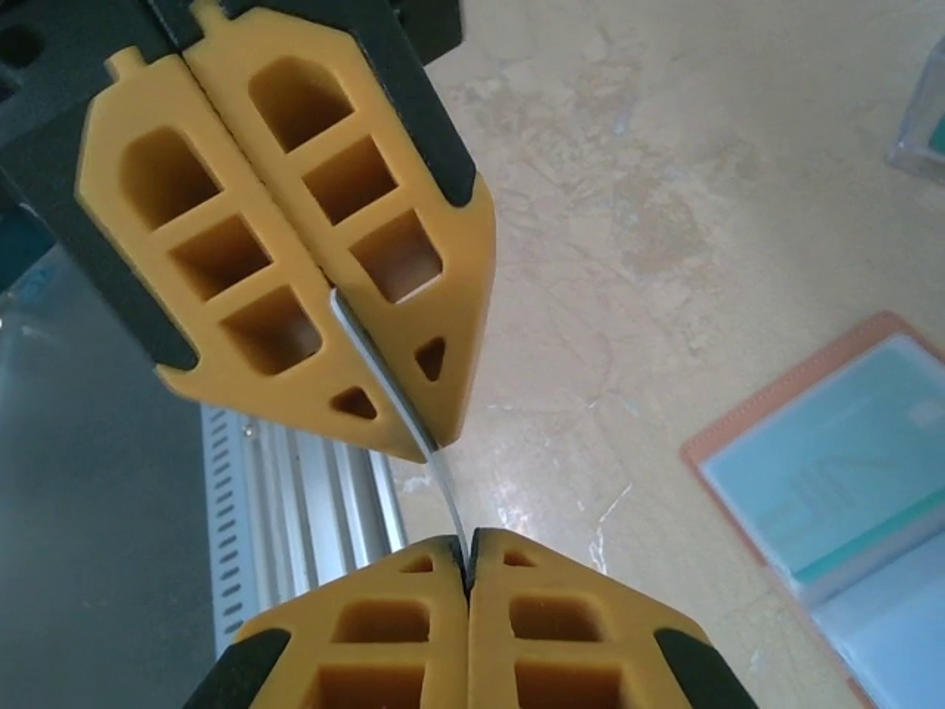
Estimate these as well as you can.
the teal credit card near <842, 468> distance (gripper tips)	8 inches
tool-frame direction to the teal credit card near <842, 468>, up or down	down
